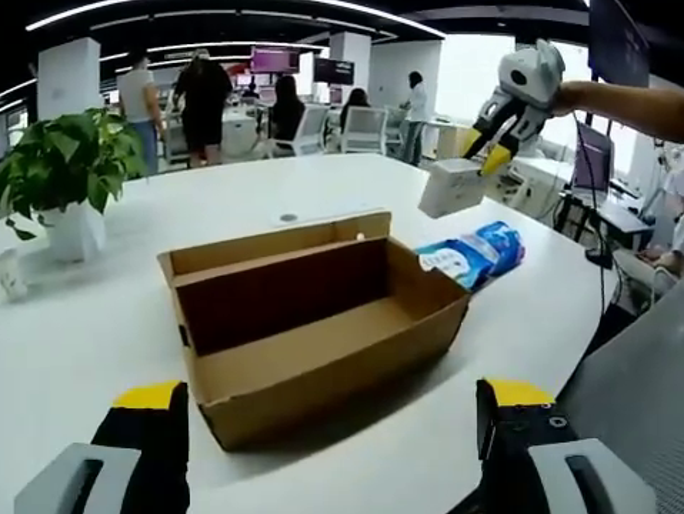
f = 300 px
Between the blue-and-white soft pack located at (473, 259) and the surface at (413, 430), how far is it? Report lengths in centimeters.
33.5 cm.

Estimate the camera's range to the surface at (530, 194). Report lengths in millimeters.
2393 mm.

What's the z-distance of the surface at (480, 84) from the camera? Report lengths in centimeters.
448.8 cm.

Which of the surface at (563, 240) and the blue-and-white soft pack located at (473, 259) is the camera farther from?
The surface at (563, 240).

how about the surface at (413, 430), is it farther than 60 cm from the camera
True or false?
False.

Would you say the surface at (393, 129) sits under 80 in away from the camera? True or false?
False.

